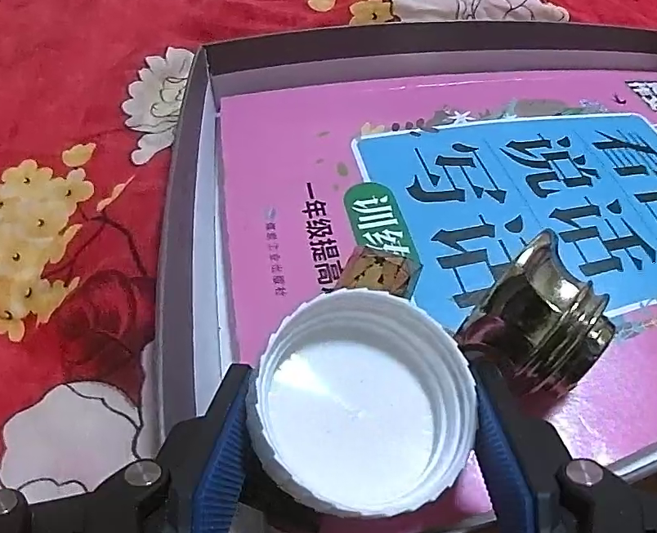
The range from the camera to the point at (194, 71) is 21.0 centimeters.
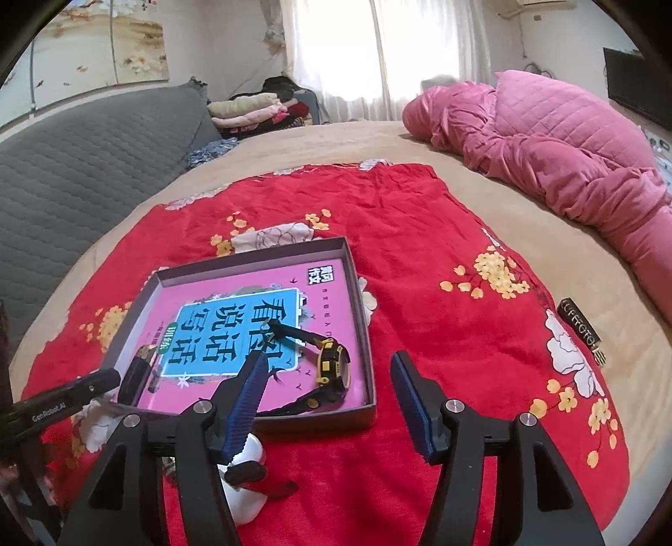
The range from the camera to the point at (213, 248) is 41.1 centimeters.
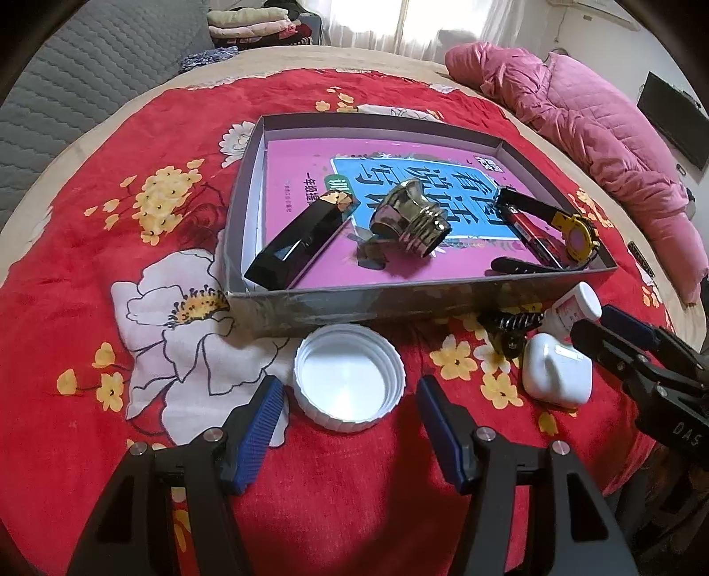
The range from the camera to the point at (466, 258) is 16.8 centimeters.
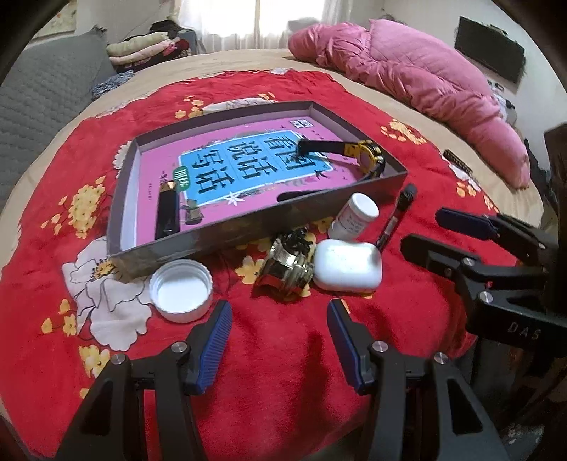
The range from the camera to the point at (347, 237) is 18.2 centimeters.
